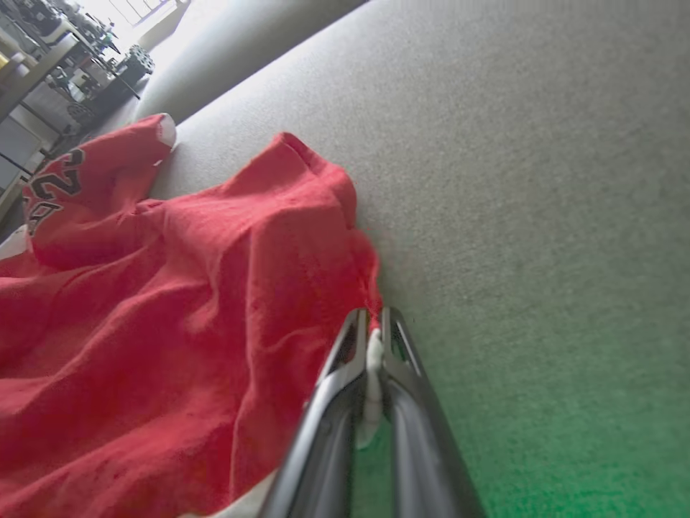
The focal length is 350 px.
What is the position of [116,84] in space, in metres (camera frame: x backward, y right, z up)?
(-2.515, -1.530, 1.165)

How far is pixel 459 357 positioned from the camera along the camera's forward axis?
9.4 centimetres

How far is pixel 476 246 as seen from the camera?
0.109 meters

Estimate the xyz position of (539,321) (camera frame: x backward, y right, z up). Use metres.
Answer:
(-0.089, 0.051, -0.016)

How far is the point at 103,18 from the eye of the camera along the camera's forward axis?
2880 mm

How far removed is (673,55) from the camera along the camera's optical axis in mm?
112

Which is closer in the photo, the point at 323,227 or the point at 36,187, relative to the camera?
the point at 323,227

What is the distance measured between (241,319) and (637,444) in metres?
0.112

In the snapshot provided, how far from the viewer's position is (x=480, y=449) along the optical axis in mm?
81

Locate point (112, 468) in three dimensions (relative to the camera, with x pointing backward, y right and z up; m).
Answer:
(-0.107, -0.072, -0.065)

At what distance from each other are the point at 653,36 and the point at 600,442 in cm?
14.1

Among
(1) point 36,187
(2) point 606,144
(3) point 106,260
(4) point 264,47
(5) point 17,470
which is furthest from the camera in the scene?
(4) point 264,47

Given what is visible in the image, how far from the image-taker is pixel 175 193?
9.12 inches

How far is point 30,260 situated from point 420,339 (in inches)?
10.77

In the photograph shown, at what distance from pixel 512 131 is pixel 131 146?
0.787 ft

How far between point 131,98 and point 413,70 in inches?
115.96

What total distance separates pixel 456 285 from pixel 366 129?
0.095 metres

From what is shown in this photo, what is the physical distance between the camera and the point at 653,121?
0.103m

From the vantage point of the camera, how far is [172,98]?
0.542 m

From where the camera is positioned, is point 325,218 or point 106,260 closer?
point 325,218

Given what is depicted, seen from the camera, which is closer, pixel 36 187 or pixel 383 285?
pixel 383 285

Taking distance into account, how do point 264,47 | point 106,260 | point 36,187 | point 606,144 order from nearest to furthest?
point 606,144, point 106,260, point 36,187, point 264,47

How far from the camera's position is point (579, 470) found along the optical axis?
70 millimetres
